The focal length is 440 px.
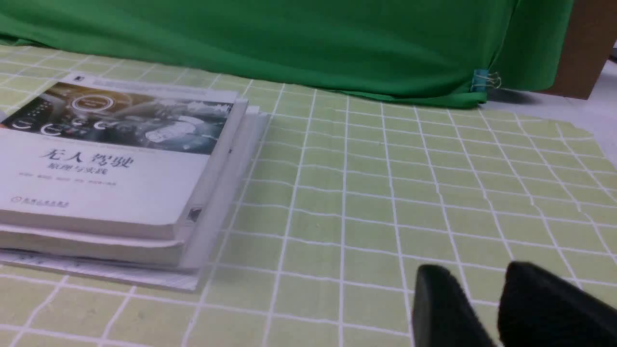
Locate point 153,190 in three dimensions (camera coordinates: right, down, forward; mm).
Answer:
(-127, 7, 338)

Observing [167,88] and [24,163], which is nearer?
[24,163]

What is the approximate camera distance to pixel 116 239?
30.1 centimetres

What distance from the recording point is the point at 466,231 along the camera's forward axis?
1.269 feet

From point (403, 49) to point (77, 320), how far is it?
50.4 cm

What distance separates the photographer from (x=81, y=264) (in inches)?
12.05

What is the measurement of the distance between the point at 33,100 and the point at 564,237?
0.517 m

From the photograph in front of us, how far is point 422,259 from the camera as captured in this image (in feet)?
1.153

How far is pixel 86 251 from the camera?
0.993 ft

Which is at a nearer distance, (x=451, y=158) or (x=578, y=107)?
(x=451, y=158)

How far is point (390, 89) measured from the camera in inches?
24.66

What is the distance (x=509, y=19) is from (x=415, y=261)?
39.5cm

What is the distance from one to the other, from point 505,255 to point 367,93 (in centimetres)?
33.8

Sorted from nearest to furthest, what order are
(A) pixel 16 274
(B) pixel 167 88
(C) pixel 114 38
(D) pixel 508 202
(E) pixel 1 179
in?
1. (A) pixel 16 274
2. (E) pixel 1 179
3. (D) pixel 508 202
4. (B) pixel 167 88
5. (C) pixel 114 38

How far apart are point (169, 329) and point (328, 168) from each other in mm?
234

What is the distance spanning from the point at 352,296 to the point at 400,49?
405 mm

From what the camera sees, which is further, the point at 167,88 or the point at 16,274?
the point at 167,88

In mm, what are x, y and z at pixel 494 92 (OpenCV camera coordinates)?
(276, -139, 685)

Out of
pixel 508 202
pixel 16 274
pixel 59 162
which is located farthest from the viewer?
pixel 508 202

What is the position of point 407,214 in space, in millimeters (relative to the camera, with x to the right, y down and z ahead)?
(83, 30, 402)

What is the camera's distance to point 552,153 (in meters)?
0.530

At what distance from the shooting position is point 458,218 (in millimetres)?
403

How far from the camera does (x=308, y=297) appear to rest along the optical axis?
306 millimetres
